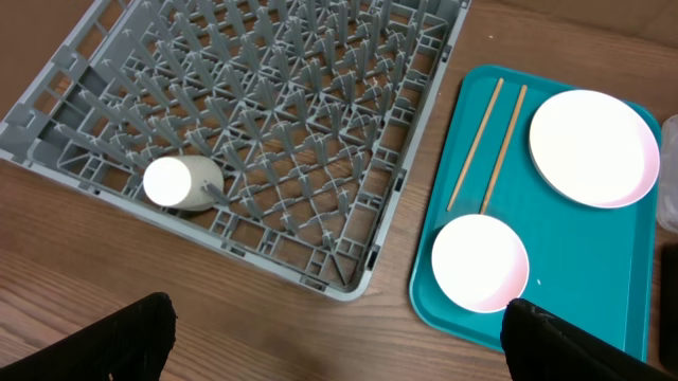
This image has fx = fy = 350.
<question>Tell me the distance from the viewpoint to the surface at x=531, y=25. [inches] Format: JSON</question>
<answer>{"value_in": 23.2}</answer>
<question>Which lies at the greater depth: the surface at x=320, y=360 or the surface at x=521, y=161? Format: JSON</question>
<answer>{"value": "surface at x=521, y=161"}</answer>
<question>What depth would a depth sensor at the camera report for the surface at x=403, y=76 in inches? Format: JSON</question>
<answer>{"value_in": 21.5}</answer>
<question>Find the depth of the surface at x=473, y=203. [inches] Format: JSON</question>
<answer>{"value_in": 19.4}</answer>
